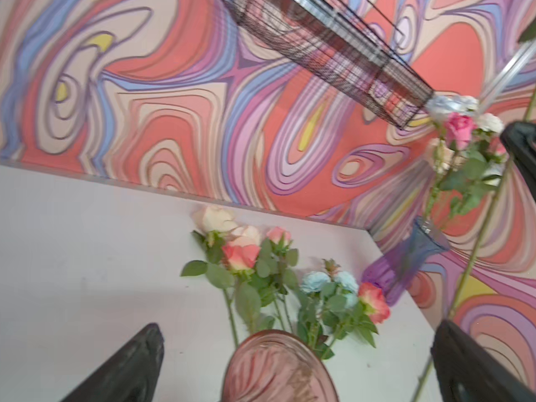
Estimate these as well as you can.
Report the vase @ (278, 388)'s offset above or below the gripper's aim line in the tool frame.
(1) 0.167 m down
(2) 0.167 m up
(1)
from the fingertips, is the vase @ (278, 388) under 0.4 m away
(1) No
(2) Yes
(2)
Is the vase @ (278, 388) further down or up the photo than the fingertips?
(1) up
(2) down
(2)
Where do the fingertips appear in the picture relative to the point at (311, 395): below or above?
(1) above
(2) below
(1)
